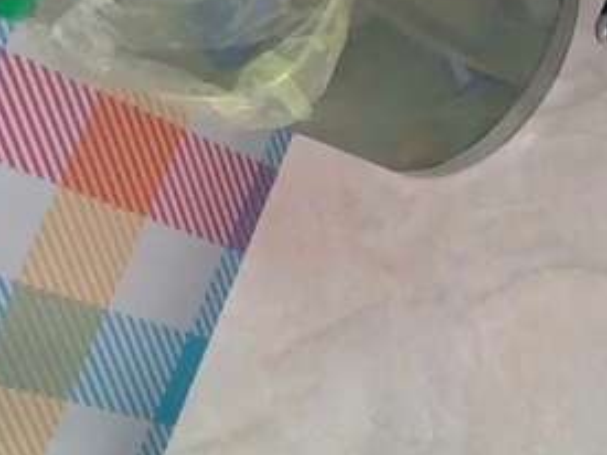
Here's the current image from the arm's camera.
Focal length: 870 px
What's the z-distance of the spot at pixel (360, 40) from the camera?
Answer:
47.1 cm
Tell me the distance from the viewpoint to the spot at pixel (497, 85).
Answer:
53.5 cm
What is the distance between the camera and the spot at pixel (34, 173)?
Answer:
72.8 cm
